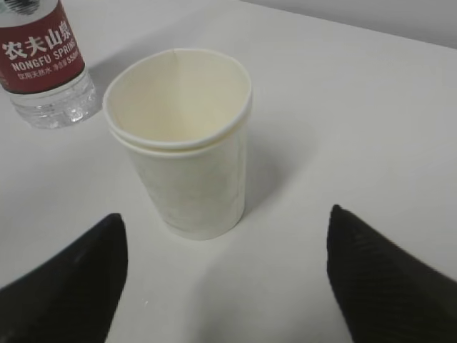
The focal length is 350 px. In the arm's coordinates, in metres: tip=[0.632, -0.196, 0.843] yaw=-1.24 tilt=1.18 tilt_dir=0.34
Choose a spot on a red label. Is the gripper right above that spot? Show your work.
Red label: at (40, 56)
Where the gripper would land: (228, 309)
Offset right in the image ≈ -0.126 m
Offset up in the image ≈ 0.157 m
Image right, in the arm's axes = (cos(yaw), sin(yaw)) = (cos(-1.24), sin(-1.24)) = (0.325, -0.946)
Image up, in the arm's axes = (-sin(yaw), cos(yaw)) = (0.946, 0.325)
Move = offset right · image right + offset up · image up = -0.126 · (0.325, -0.946) + 0.157 · (0.946, 0.325) = (0.108, 0.170) m
Goal = tip + move = (0.632, -0.196) + (0.108, 0.170) = (0.740, -0.026) m
Length of the move = √(0.108² + 0.170²) = 0.201 m
Lined up (within 0.02 m)? 0.201 ≥ 0.02, so no
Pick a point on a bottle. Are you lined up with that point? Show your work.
Bottle: at (45, 78)
Where the gripper would land: (228, 309)
Offset right in the image ≈ -0.128 m
Offset up in the image ≈ 0.155 m
Image right, in the arm's axes = (cos(yaw), sin(yaw)) = (cos(-1.24), sin(-1.24)) = (0.325, -0.946)
Image up, in the arm's axes = (-sin(yaw), cos(yaw)) = (0.946, 0.325)
Move = offset right · image right + offset up · image up = -0.128 · (0.325, -0.946) + 0.155 · (0.946, 0.325) = (0.105, 0.171) m
Goal = tip + move = (0.632, -0.196) + (0.105, 0.171) = (0.737, -0.025) m
Length of the move = √(0.105² + 0.171²) = 0.201 m
Lined up (within 0.02 m)? 0.201 ≥ 0.02, so no
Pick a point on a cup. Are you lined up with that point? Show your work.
Cup: at (178, 107)
Where the gripper would land: (228, 309)
Offset right in the image ≈ -0.025 m
Offset up in the image ≈ 0.092 m
Image right, in the arm's axes = (cos(yaw), sin(yaw)) = (cos(-1.24), sin(-1.24)) = (0.325, -0.946)
Image up, in the arm's axes = (-sin(yaw), cos(yaw)) = (0.946, 0.325)
Move = offset right · image right + offset up · image up = -0.025 · (0.325, -0.946) + 0.092 · (0.946, 0.325) = (0.079, 0.054) m
Goal = tip + move = (0.632, -0.196) + (0.079, 0.054) = (0.711, -0.142) m
Length of the move = √(0.079² + 0.054²) = 0.096 m
Lined up (within 0.02 m)? 0.096 ≥ 0.02, so no
